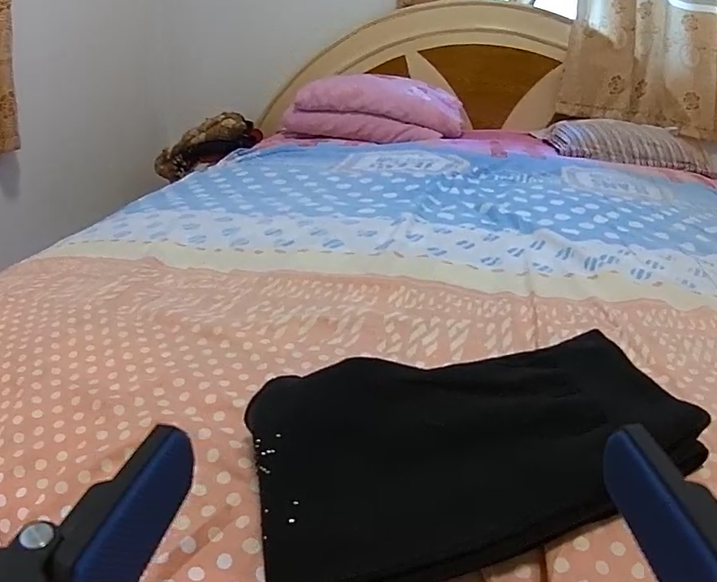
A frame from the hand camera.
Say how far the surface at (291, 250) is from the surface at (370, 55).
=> 1.46 meters
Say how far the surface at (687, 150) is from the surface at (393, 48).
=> 1.19 meters
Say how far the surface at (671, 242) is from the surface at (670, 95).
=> 1.29 meters
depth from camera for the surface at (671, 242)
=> 0.71 meters or so.
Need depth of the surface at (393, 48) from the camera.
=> Close to 1.79 meters.
